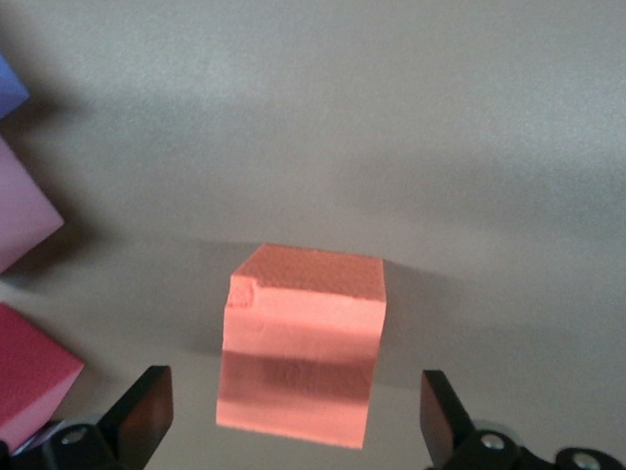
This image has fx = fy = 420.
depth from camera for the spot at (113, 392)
24.6 centimeters
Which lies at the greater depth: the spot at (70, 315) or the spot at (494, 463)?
the spot at (70, 315)
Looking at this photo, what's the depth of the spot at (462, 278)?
20.2 centimeters
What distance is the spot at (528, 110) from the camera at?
18.1 centimeters
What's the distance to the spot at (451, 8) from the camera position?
17.6 centimeters
